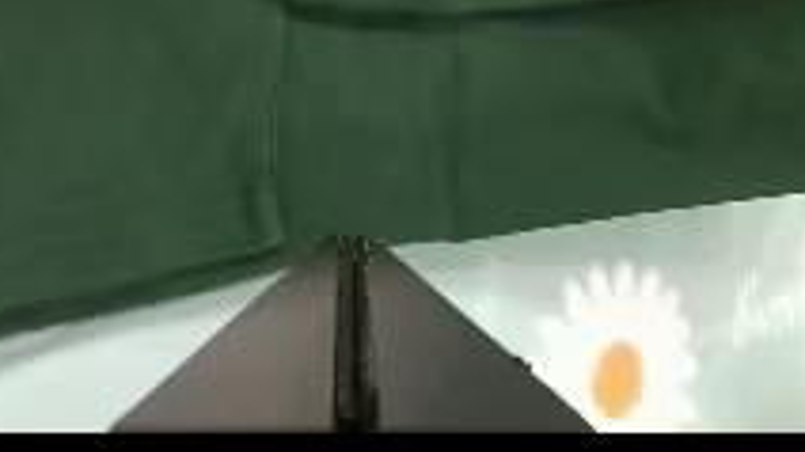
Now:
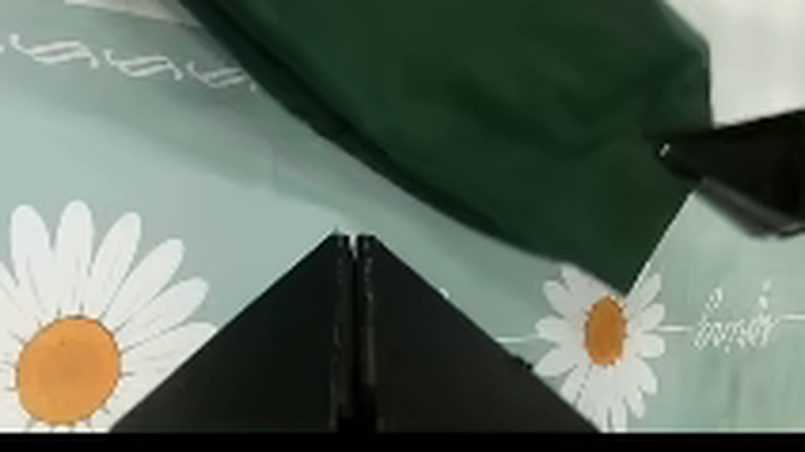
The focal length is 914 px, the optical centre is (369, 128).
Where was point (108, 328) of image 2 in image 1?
out of view
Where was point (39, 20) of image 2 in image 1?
out of view
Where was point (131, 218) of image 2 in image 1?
out of view
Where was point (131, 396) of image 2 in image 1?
out of view
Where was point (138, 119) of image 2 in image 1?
out of view
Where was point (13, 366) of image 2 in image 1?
out of view
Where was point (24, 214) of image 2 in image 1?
out of view
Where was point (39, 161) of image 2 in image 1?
out of view
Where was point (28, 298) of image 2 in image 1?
out of view
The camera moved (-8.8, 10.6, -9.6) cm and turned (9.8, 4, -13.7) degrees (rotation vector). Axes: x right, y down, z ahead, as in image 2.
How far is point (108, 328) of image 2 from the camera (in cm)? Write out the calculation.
Match in image 1: out of view, so can't triangulate
Depth: about 33.5 cm
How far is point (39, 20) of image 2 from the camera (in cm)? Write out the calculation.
Match in image 1: out of view, so can't triangulate
Depth: about 32.5 cm
